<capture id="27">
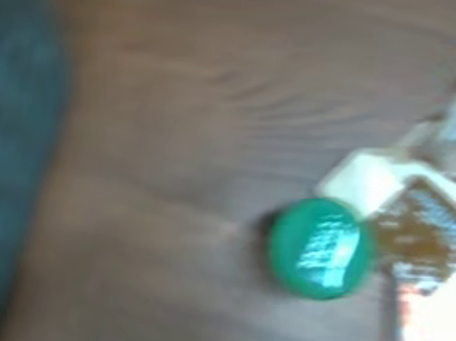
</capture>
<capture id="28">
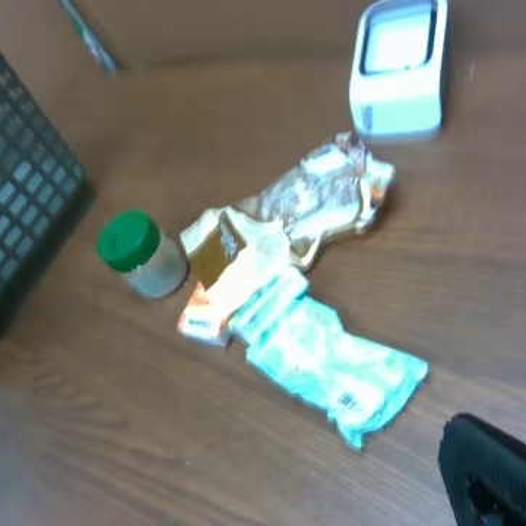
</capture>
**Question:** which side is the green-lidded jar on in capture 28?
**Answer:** Left

